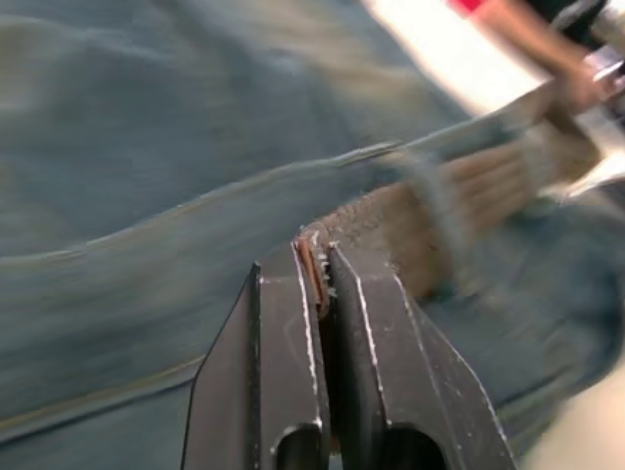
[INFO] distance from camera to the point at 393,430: 6.1 centimetres
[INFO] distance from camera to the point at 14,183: 15.1 centimetres
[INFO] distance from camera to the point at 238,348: 7.2 centimetres
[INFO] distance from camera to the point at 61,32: 20.3 centimetres
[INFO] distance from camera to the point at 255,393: 6.4 centimetres
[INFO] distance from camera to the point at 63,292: 12.5 centimetres
